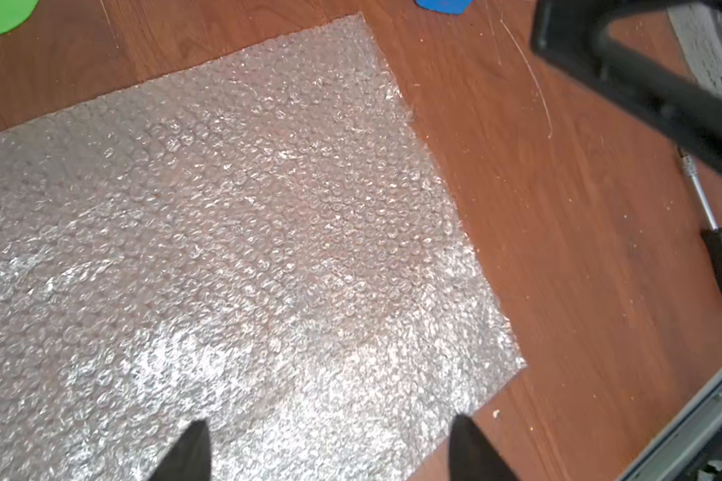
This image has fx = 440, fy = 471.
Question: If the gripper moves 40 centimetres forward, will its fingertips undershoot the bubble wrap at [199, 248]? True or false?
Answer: false

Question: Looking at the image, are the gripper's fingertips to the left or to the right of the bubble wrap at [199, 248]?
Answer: right

